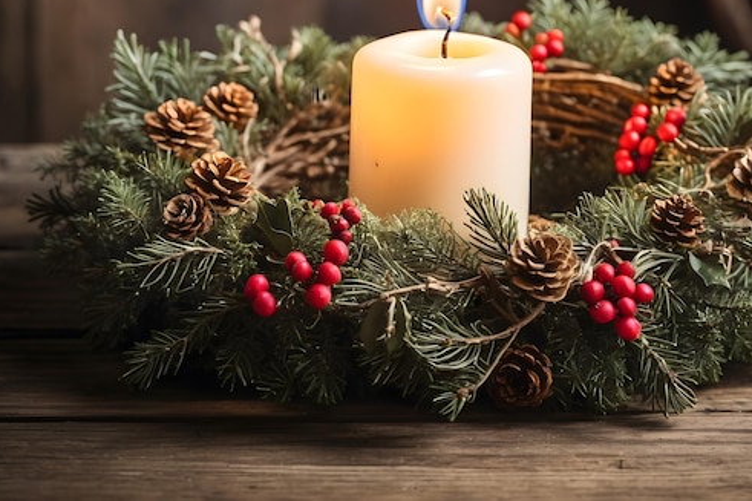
- Looking at this photo, is the red berry cluster at pixel (305,265) or the spot at pixel (746,106) farther from where the picture was taken?
- the spot at pixel (746,106)
- Depth estimate for the lit candle at pixel (441,92), please.
- about 778 millimeters
- distance the lit candle at pixel (441,92) and the red berry cluster at pixel (305,265)
- about 95 millimeters
- I need the actual distance from the spot at pixel (478,351) to the spot at pixel (466,138), not the on-screen one.
- about 93 millimeters
